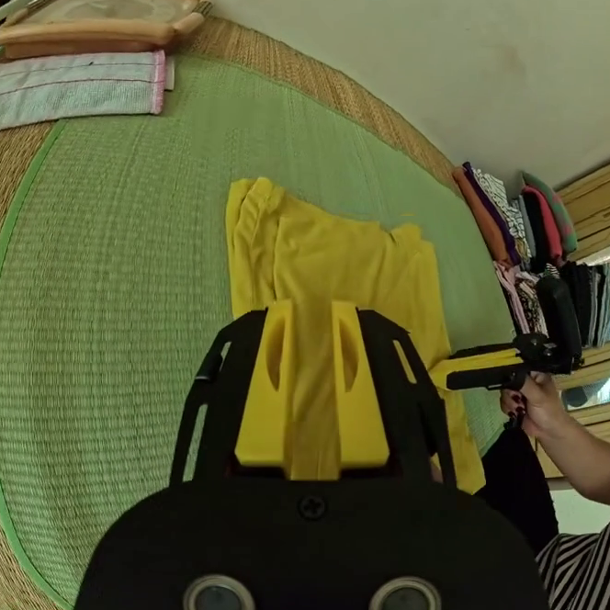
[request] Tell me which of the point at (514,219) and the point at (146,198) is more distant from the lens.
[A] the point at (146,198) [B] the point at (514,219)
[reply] B
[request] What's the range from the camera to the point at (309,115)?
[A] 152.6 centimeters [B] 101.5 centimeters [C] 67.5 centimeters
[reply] C
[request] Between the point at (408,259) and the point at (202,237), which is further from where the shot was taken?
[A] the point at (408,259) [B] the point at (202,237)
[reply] A
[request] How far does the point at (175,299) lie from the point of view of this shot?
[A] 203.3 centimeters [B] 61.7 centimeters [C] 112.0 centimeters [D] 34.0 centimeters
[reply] D
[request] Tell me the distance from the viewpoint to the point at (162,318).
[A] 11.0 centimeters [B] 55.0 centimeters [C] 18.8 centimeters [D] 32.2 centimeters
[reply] D
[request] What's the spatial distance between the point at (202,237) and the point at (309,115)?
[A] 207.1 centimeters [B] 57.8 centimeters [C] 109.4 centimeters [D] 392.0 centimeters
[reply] B
